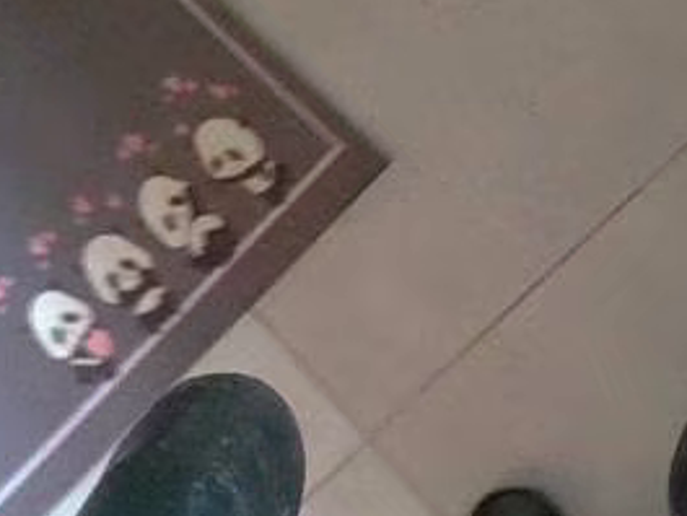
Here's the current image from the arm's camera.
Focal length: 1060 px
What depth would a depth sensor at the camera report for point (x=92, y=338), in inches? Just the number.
25.9
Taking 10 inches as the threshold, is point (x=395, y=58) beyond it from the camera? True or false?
true
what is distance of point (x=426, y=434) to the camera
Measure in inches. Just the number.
24.8
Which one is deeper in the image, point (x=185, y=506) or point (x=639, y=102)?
point (x=639, y=102)
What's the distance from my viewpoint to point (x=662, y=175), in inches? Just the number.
24.9
